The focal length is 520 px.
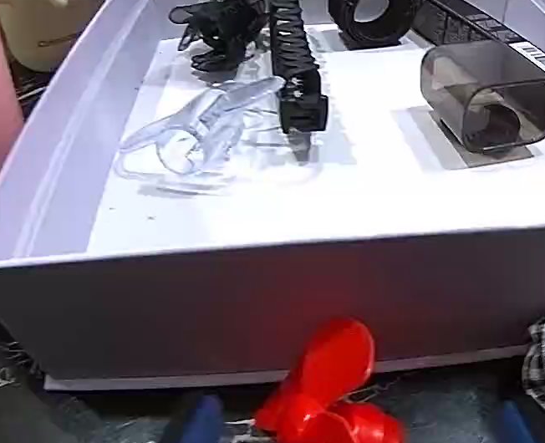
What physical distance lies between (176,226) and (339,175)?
6.5 cm

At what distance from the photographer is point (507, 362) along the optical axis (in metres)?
0.139

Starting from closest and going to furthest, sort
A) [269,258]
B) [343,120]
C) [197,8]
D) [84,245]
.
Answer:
1. [269,258]
2. [84,245]
3. [343,120]
4. [197,8]

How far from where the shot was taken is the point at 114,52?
0.222 meters

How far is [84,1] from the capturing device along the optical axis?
0.240 metres

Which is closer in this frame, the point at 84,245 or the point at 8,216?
the point at 8,216

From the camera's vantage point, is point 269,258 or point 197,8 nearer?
point 269,258

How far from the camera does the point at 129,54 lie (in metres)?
0.242

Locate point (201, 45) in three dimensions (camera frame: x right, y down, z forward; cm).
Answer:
(-4.3, -10.1, 28.2)

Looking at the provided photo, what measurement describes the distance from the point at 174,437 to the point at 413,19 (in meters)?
0.240

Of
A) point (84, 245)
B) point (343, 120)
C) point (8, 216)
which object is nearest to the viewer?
point (8, 216)

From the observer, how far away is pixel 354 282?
0.112 meters

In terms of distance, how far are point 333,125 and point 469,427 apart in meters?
0.138

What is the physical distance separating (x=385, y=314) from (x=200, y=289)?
0.148 feet

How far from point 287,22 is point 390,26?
0.066 meters

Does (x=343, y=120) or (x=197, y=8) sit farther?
(x=197, y=8)

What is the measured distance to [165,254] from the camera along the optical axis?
104mm

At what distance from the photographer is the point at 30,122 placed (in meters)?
0.149

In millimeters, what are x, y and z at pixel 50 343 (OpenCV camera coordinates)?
(-62, 32, 130)

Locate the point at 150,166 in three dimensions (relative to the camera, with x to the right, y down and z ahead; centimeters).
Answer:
(-5.2, -2.3, 21.2)

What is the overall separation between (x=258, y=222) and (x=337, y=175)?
0.123 ft

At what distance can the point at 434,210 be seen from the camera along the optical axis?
18.0 cm

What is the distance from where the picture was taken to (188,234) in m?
0.183
